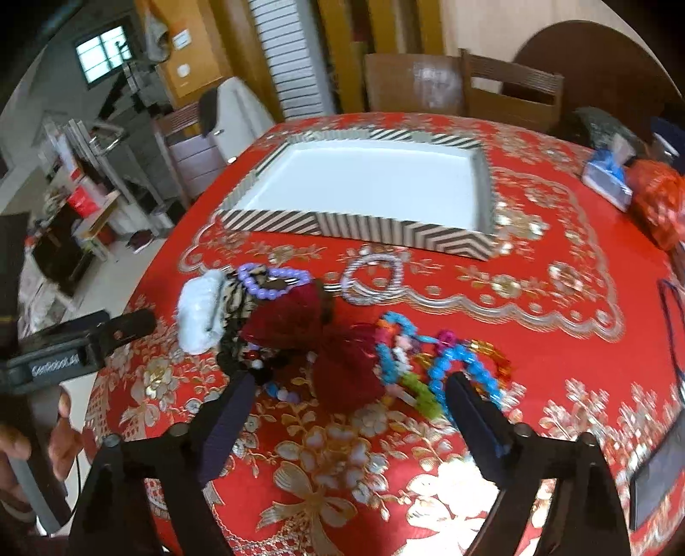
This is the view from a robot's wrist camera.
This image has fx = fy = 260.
If I'm looking through this camera, how far away is the spot at (502,308)?
From the look of it, the spot at (502,308) is 202 mm from the camera.

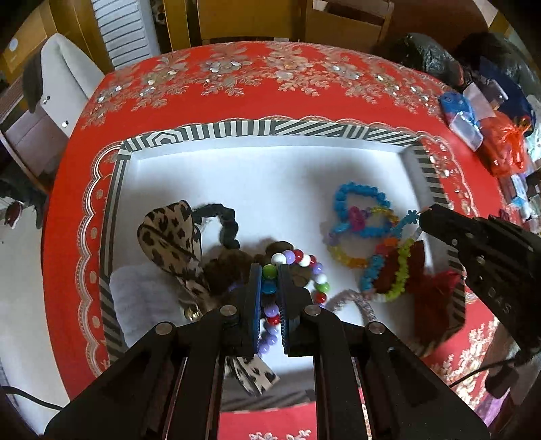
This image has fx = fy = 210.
If I'm looking through this camera, how far away is the spot at (160,197)?
From the look of it, the spot at (160,197) is 173 mm from the camera.

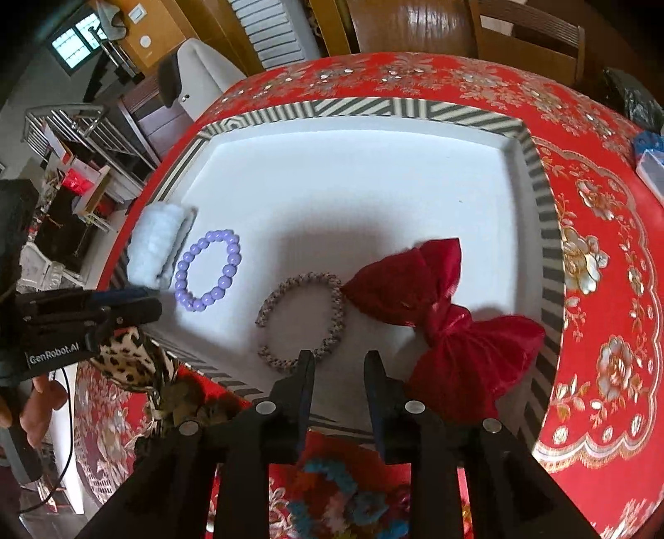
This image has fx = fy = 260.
If I'm looking through this camera, how far away is the spot at (161,158)?
From the look of it, the spot at (161,158) is 703 mm from the camera.

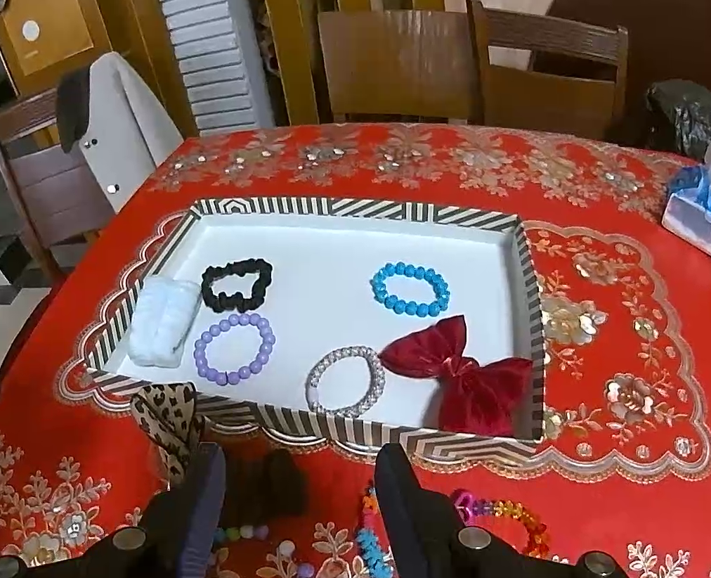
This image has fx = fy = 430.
If I'm looking through this camera, how far away is the spot at (206,354)?
From the look of it, the spot at (206,354) is 324 mm from the camera.

